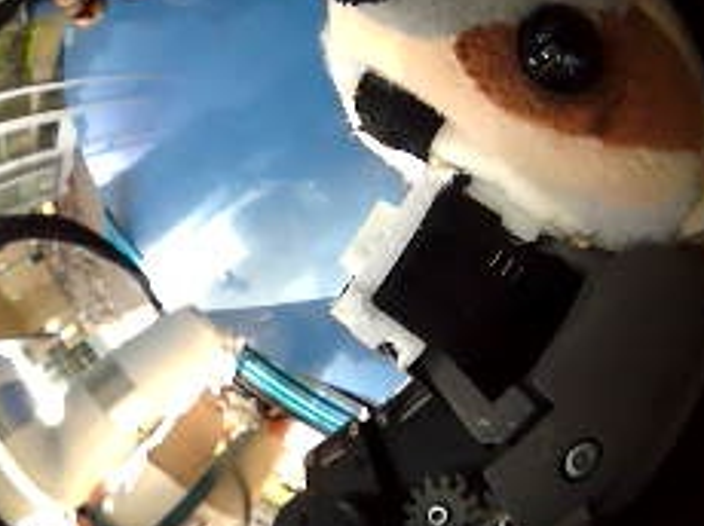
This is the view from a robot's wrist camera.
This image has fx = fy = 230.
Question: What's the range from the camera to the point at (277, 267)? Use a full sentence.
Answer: The camera's distance to the point at (277, 267) comes out to 0.123 m.

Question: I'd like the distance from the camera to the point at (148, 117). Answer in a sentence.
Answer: The distance from the camera to the point at (148, 117) is 0.095 m.

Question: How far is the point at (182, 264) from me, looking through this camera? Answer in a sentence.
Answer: The range from the camera to the point at (182, 264) is 0.156 m.

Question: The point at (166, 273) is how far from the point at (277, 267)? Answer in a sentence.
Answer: Measured in 3D, the distance from the point at (277, 267) to the point at (166, 273) is 0.138 m.

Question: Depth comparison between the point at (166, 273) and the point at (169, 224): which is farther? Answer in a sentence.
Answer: Checking the point at (166, 273) against the point at (169, 224), the farther from the camera turns out to be the point at (166, 273).

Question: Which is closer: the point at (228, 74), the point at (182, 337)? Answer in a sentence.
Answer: Comparing the point at (228, 74) with the point at (182, 337), the nearer to the camera is the point at (228, 74).

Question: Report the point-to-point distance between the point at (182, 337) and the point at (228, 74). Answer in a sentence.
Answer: Measured point to point, the point at (182, 337) and the point at (228, 74) are 0.258 m apart.

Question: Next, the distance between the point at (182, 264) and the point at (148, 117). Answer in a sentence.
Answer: The straight-line distance between the point at (182, 264) and the point at (148, 117) is 0.115 m.

